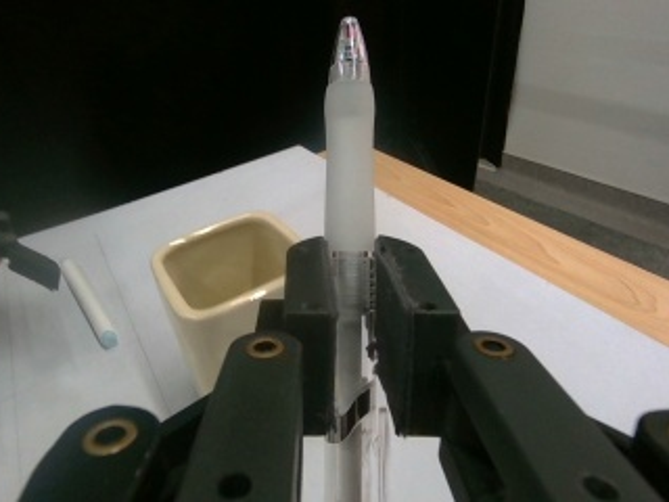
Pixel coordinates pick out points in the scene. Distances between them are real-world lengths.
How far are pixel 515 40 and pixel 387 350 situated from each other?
1847 millimetres

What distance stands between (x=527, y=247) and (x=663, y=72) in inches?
50.14

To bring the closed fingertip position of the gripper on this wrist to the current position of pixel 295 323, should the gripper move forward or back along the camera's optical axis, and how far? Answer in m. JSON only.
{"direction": "back", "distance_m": 0.038}

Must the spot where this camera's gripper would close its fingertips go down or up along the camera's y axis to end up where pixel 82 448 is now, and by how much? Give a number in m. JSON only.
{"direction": "down", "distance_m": 0.017}

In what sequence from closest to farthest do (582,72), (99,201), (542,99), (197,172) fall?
1. (99,201)
2. (197,172)
3. (582,72)
4. (542,99)

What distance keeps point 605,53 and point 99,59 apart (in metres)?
1.447

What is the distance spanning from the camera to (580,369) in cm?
30.2

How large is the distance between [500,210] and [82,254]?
449 millimetres

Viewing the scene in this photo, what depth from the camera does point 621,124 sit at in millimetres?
1481

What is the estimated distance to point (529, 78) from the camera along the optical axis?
1.668 meters

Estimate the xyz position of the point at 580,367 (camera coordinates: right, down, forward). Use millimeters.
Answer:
(160, 76, 304)

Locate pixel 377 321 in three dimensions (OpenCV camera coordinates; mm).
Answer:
(8, 14, 91)

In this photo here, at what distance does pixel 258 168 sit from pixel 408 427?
55.0cm

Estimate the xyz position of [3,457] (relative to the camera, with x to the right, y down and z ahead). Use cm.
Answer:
(-20.9, 13.0, 27.4)

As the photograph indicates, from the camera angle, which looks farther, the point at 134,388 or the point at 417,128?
the point at 417,128

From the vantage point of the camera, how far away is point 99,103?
1.021m

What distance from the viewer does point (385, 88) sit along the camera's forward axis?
1.415 meters

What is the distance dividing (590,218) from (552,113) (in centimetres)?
39.4

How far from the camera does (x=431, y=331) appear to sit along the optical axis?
0.243ft

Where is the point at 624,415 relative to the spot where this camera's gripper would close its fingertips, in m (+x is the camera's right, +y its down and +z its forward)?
(0.166, 0.090, 0.161)

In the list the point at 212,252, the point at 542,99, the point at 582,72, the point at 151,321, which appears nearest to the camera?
the point at 212,252

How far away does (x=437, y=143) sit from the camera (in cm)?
146.9

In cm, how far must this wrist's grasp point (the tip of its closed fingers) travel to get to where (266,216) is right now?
17.7

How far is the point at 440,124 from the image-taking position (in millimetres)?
1431

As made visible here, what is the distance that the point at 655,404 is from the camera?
279 mm

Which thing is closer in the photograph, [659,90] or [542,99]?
[659,90]

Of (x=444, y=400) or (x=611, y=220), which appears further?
(x=611, y=220)
